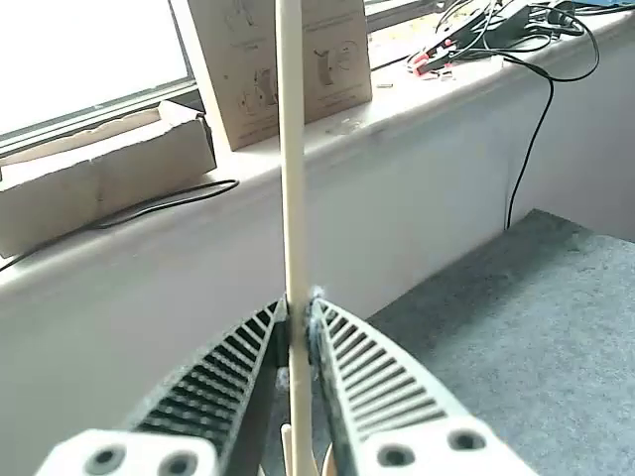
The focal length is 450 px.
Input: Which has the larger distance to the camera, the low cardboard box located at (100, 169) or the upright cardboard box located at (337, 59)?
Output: upright cardboard box
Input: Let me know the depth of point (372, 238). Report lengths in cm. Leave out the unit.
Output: 54.7
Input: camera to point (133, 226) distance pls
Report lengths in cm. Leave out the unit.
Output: 35.6
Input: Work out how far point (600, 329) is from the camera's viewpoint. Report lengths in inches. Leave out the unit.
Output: 19.8
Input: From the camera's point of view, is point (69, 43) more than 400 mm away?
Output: yep
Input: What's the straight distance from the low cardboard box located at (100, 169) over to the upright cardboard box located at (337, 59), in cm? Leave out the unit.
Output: 26.9
